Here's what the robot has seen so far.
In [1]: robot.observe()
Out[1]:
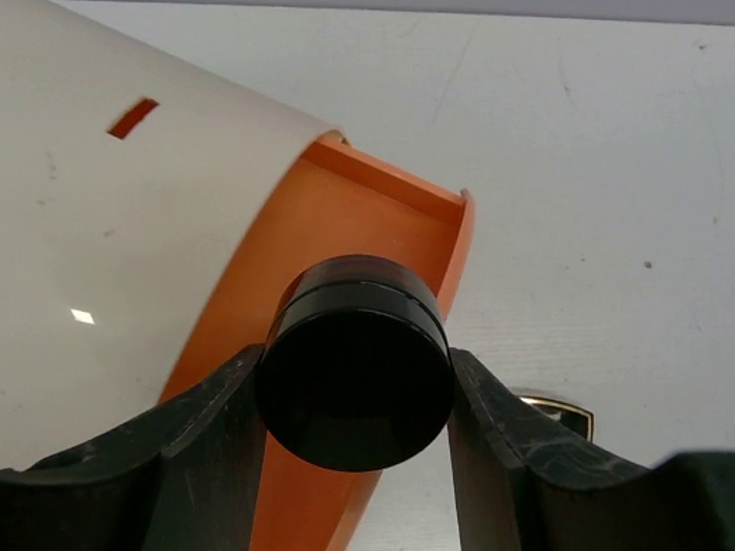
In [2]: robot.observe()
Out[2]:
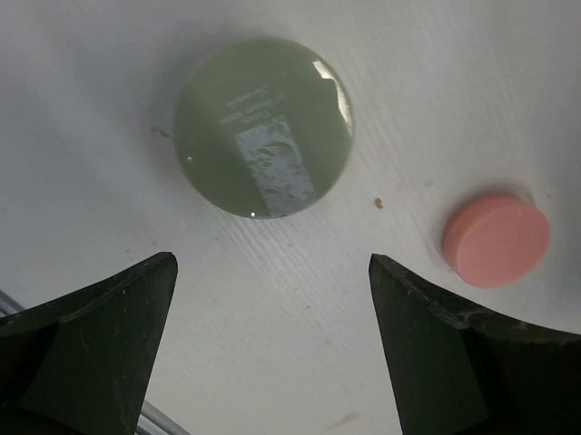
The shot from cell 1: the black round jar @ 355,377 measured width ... 4.4 cm
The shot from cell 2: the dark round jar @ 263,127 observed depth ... 14.4 cm
